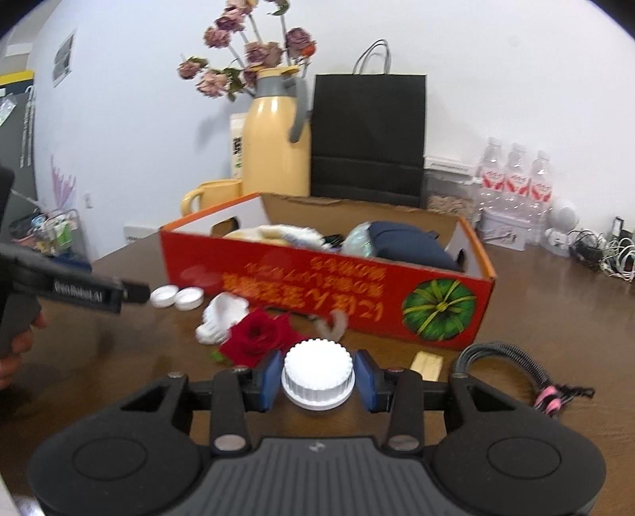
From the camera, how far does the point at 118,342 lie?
0.738 feet

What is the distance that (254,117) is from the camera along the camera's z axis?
1.597ft

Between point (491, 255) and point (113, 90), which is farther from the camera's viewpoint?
point (113, 90)

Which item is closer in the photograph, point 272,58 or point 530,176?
point 272,58

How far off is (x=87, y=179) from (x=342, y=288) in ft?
5.449

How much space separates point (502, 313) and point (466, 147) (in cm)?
48.0

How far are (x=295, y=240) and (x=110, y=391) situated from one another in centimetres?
22.5

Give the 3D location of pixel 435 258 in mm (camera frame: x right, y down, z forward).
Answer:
(96, -23, 228)

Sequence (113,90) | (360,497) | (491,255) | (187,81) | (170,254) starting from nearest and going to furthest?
(360,497) < (170,254) < (491,255) < (187,81) < (113,90)

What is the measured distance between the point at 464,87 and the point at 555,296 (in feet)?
1.685

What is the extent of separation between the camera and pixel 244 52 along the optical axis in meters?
0.648

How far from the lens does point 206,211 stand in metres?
0.357

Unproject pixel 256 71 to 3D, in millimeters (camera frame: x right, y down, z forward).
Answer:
(-128, -445, 482)

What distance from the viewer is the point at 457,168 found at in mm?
481

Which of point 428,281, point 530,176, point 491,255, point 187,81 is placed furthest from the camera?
point 187,81

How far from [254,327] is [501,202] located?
0.615 metres

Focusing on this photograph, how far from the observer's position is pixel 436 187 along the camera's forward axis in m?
0.541

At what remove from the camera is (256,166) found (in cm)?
51.9

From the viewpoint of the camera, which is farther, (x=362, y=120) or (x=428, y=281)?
(x=362, y=120)

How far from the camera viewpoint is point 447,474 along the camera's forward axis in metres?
0.044

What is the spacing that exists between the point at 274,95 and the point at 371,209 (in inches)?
11.75

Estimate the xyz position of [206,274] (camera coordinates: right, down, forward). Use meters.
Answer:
(-0.114, -0.013, 0.287)

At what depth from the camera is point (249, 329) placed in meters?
0.200
